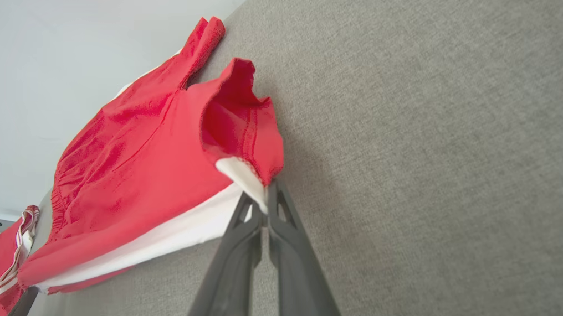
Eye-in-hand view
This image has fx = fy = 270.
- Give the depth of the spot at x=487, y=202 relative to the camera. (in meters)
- Somewhere near 0.11 m.
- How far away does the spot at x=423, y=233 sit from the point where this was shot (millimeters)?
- Roughly 119 mm.
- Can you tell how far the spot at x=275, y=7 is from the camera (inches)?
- 10 in, roughly.
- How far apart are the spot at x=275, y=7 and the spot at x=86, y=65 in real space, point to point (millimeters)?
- Best guess: 426 mm.
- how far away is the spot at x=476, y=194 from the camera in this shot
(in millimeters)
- Close to 113 mm.
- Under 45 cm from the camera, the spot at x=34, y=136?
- no
